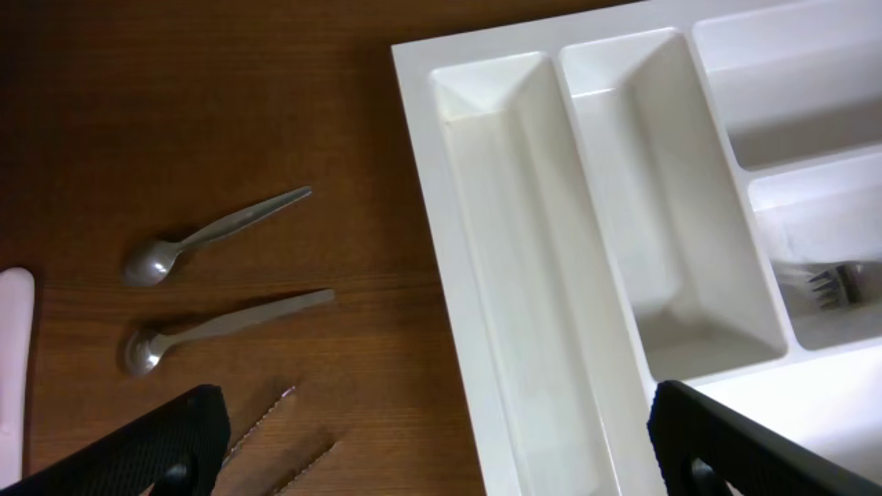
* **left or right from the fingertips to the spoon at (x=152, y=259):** left
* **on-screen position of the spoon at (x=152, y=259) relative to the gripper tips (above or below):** above
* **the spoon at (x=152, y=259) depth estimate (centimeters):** 27.5
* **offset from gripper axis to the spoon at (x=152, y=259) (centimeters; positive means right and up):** -18.0, -5.5
